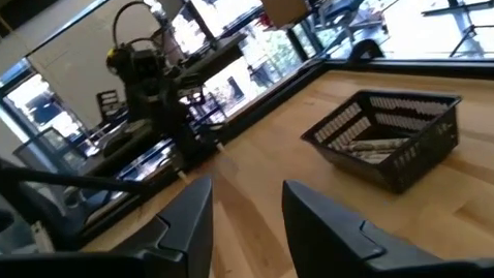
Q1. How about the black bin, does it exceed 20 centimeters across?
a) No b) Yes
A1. a) No

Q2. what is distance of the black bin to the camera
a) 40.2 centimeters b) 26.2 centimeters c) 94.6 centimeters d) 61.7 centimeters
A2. a) 40.2 centimeters

